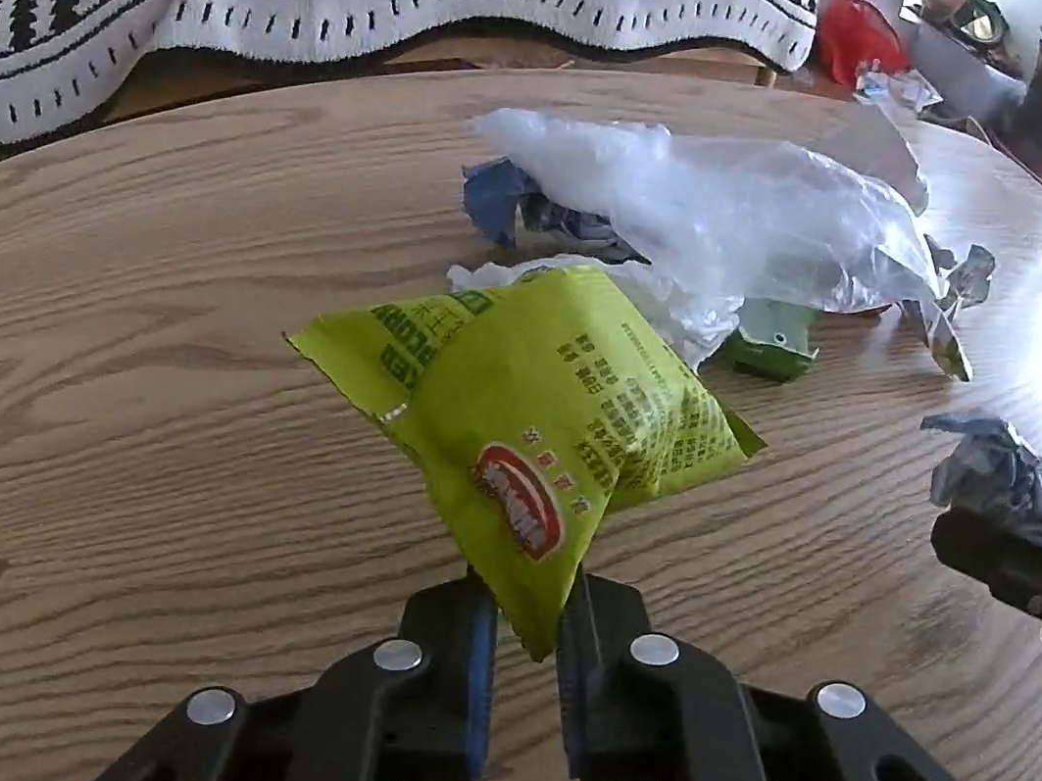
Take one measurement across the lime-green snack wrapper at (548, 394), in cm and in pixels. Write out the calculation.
Actual span: about 5.2 cm
Edge pixels: (427, 488), (645, 321)
Span in pixels = sqrt((645 - 427)^2 + (488 - 321)^2) = 275 px
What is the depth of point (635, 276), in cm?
18.1
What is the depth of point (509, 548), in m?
0.10
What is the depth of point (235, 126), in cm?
28.7
